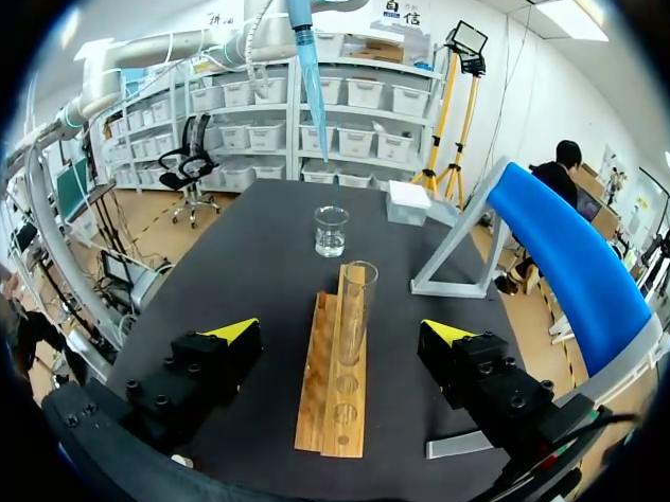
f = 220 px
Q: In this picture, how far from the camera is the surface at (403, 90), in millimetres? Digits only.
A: 1308
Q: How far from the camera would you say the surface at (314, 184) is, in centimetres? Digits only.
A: 71.6
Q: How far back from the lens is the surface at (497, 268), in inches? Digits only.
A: 60.8
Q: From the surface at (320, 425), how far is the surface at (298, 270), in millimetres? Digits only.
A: 274
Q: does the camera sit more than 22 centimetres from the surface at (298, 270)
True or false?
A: true
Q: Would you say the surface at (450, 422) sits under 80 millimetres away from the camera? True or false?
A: false
